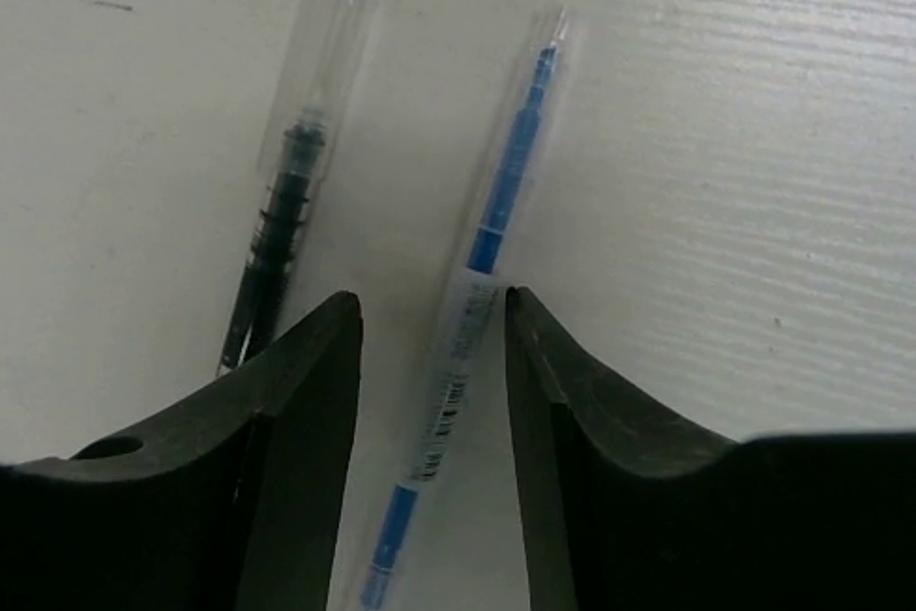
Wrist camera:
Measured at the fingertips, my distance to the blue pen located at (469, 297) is 0.3 inches.
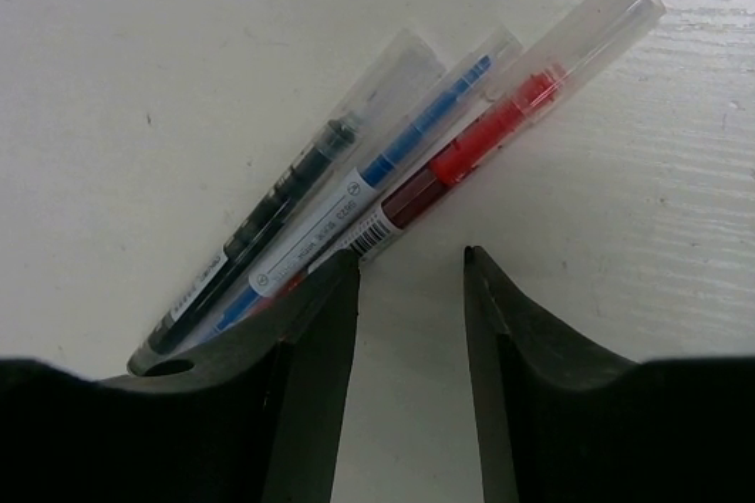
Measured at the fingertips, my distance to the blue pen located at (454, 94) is 1.8 inches.
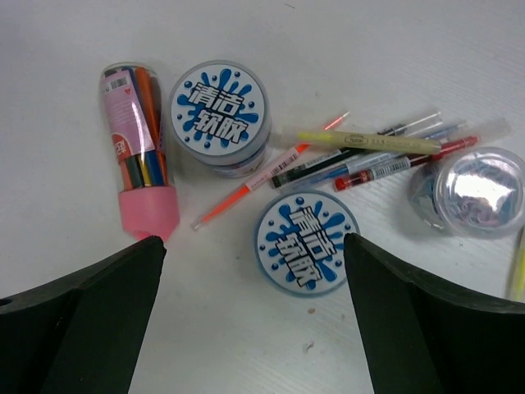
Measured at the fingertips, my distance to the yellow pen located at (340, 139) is 5.1 inches.
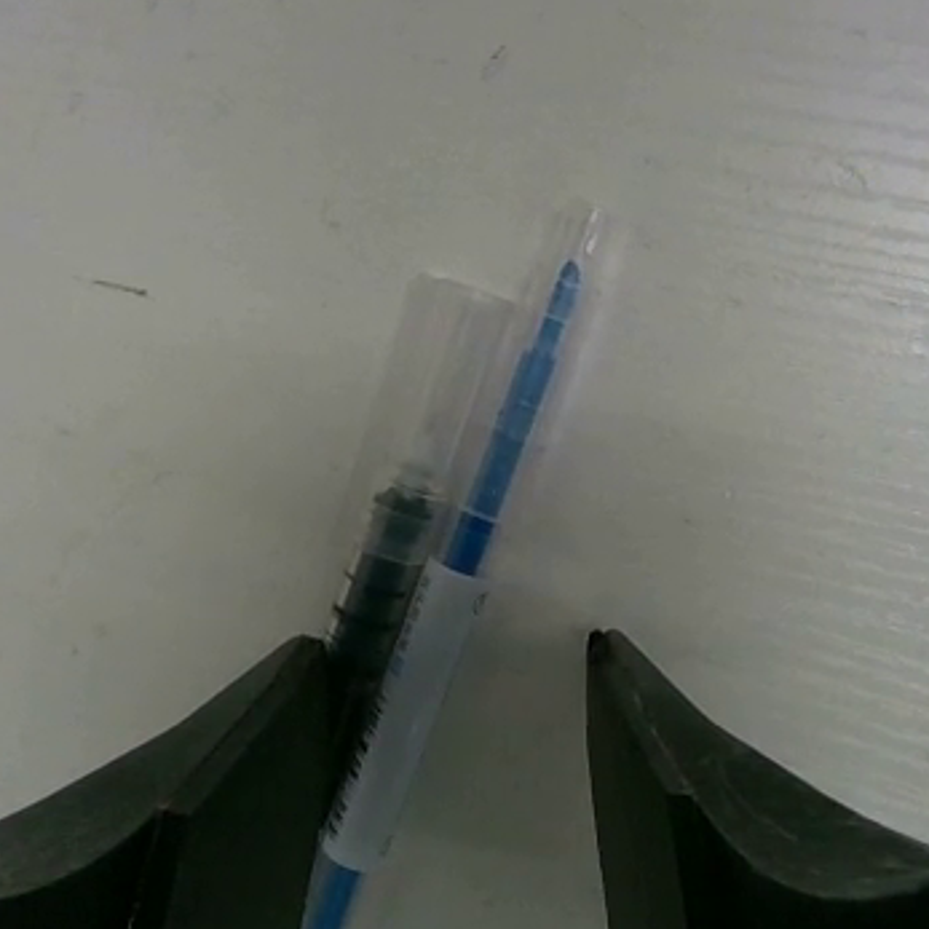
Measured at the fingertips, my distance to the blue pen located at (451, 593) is 0.4 inches.
